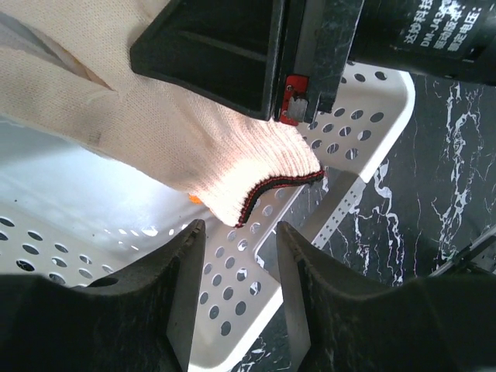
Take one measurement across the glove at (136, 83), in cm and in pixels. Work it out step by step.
True span ≈ 15.7 cm
Edges: (34, 33), (322, 175)
Apparent span = √((322 − 34)² + (175 − 33)²) = 321 px
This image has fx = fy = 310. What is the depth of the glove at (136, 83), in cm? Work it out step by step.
Distance from the camera = focal length × true span ÷ apparent span = 310 × 15.7 ÷ 321 = 15.2 cm
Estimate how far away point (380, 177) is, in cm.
31.9
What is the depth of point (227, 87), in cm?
13.2
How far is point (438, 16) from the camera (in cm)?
8.8
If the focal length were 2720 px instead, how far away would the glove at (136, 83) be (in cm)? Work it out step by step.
Distance from the camera = focal length × true span ÷ apparent span = 2720 × 15.7 ÷ 321 = 133.0 cm
